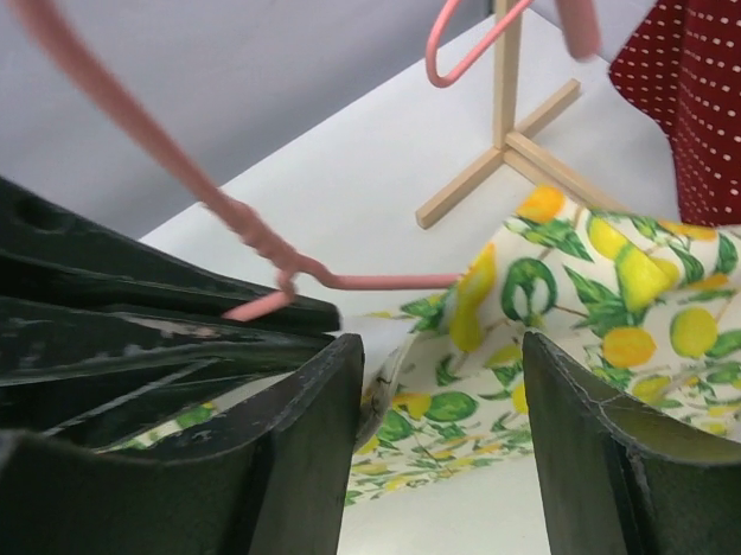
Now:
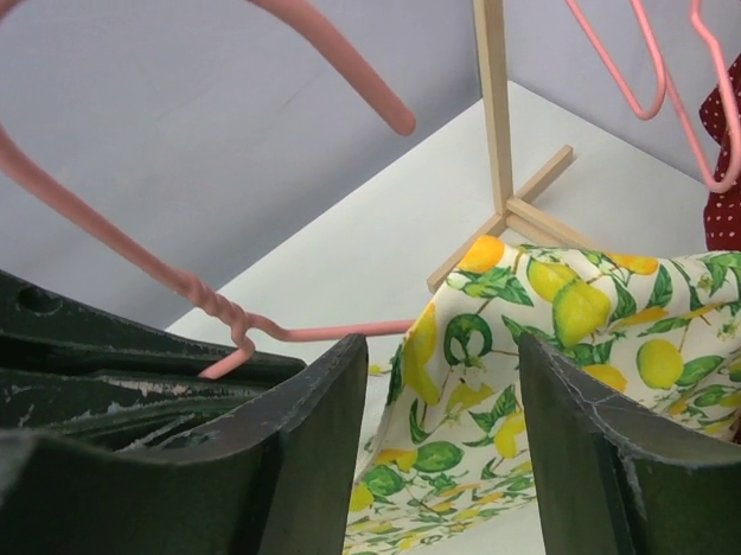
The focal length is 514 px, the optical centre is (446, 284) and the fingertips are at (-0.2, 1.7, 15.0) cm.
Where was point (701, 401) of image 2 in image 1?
[714, 377]
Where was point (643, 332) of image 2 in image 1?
[683, 300]
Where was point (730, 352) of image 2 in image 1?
out of view
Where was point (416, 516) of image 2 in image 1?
[414, 461]
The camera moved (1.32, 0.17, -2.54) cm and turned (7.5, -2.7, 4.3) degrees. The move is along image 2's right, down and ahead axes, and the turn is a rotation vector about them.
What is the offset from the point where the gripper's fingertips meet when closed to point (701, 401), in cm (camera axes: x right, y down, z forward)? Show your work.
In image 1: (714, 377)
Lens distortion: small
Corrected for the turn = (714, 377) rotated by (-7.5, 2.7, -4.3) degrees = (764, 429)
Disparity in x = 764 − 701 = 63 px
Pixels from centre = 764 − 446 = 318 px
Depth = (focal length × move right − pixels from centre × move ahead) ÷ disparity = (514 × 1.32 − 318 × (-2.54)) ÷ 63 = (678.48 − (-807.72)) ÷ 63 = 1486.2 ÷ 63 = 23.6 cm
Right of the camera = (x − centre x) × depth ÷ focal length = (701 − 446) × 23.6 ÷ 514 = 11.7 cm
Down from the camera = (y − centre y) × depth ÷ focal length = (401 − 284) × 23.6 ÷ 514 = 5.4 cm
From the fingertips = (right, down, depth) − fingertips = (11.7, 5.4, 23.6) − (-0.2, 1.7, 15.0) = (11.9, 3.7, 8.6) cm
If I closed now, would that point be between the fingertips? no
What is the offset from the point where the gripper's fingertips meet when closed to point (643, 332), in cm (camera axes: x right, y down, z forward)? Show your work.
In image 1: (683, 300)
Lens distortion: small
Corrected for the turn = (683, 300) rotated by (-7.5, 2.7, -4.3) degrees = (719, 350)
Disparity in x = 719 − 643 = 76 px
Pixels from centre = 719 − 446 = 273 px
Depth = (focal length × move right − pixels from centre × move ahead) ÷ disparity = (514 × 1.32 − 273 × (-2.54)) ÷ 76 = (678.48 − (-693.42)) ÷ 76 = 1371.9 ÷ 76 = 18.1 cm
Right of the camera = (x − centre x) × depth ÷ focal length = (643 − 446) × 18.1 ÷ 514 = 6.9 cm
Down from the camera = (y − centre y) × depth ÷ focal length = (332 − 284) × 18.1 ÷ 514 = 1.7 cm
From the fingertips = (right, down, depth) − fingertips = (6.9, 1.7, 18.1) − (-0.2, 1.7, 15.0) = (7.1, 0.0, 3.1) cm
If I closed now, would that point be between the fingertips? no
